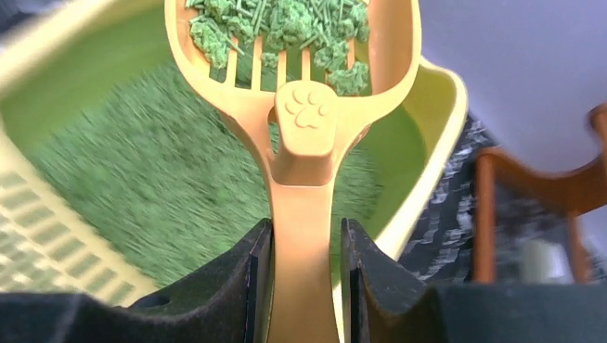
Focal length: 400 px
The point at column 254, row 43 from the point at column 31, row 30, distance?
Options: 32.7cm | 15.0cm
15.0cm
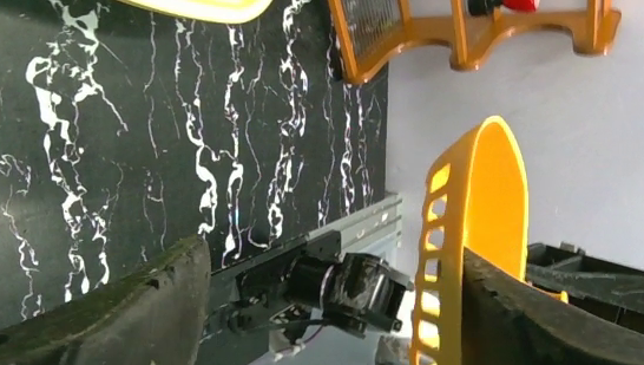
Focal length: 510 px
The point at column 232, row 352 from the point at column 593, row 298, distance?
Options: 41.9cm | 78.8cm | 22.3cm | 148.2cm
41.9cm
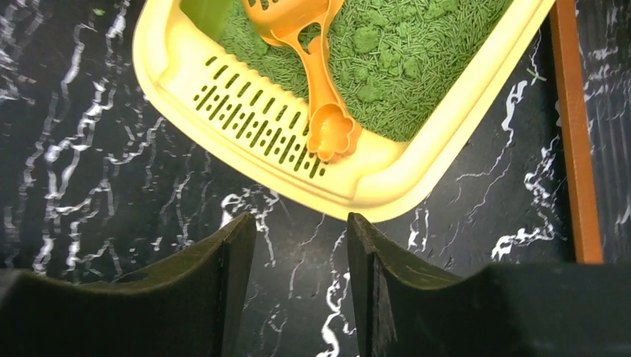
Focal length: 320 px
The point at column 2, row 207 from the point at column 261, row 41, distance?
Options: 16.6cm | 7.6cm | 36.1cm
36.1cm
